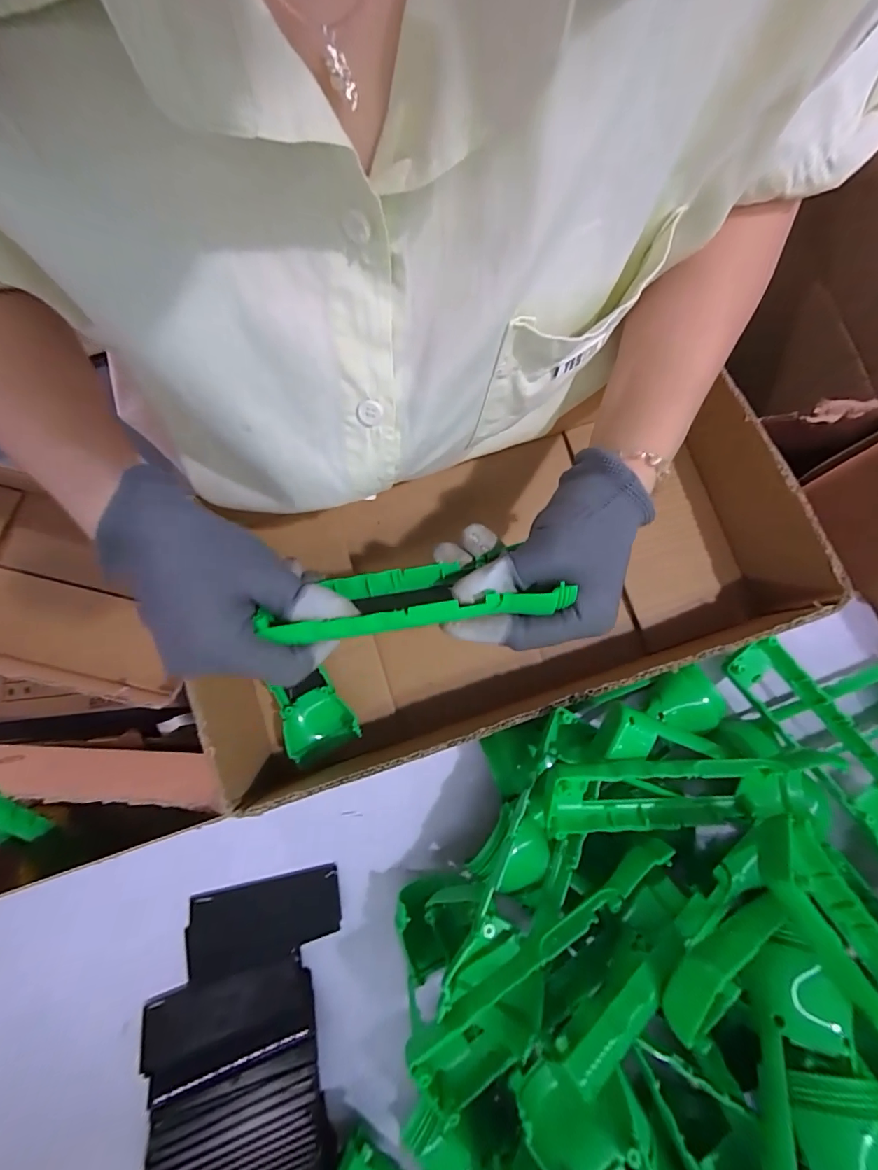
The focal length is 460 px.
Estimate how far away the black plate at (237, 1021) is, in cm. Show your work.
Opposite edges: (139, 1061), (312, 986)
Real size ≈ 10.9 cm
Size in pixels = sqrt((312 - 139)^2 + (1061 - 986)^2) = 189 px
Depth = focal length * real size / size in pixels = 460 * 10.9 / 189 = 26.5 cm
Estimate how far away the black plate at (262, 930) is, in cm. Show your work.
Opposite edges: (185, 943), (341, 905)
Real size ≈ 9.9 cm
Size in pixels = sqrt((341 - 185)^2 + (943 - 905)^2) = 161 px
Depth = focal length * real size / size in pixels = 460 * 9.9 / 161 = 28.3 cm
